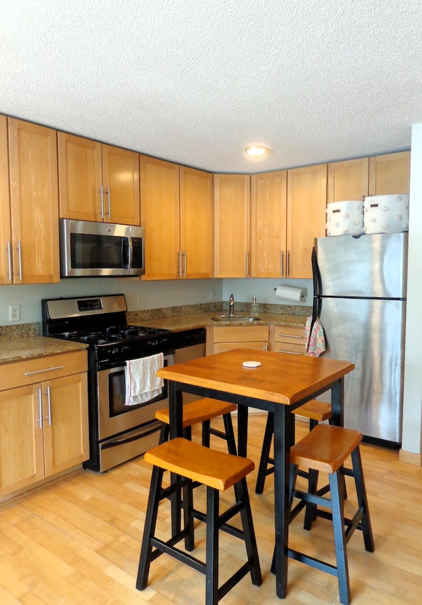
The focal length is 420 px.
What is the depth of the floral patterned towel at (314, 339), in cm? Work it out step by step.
Opposite edges: (317, 317), (317, 357)
Actual size ≈ 32.7 cm
Apparent size = 357 − 317 = 40 px
Distance from the camera = focal length × actual size ÷ apparent size = 420 × 32.7 ÷ 40 = 343.4 cm
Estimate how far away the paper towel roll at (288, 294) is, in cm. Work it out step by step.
Opposite edges: (274, 290), (306, 296)
Actual size ≈ 32.7 cm
Apparent size = √((306 − 274)² + (296 − 290)²) = 33 px
Distance from the camera = focal length × actual size ÷ apparent size = 420 × 32.7 ÷ 33 = 416.2 cm
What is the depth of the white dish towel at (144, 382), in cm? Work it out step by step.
Opposite edges: (144, 357), (144, 403)
Actual size ≈ 32.9 cm
Apparent size = 403 − 357 = 46 px
Distance from the camera = focal length × actual size ÷ apparent size = 420 × 32.9 ÷ 46 = 300.4 cm
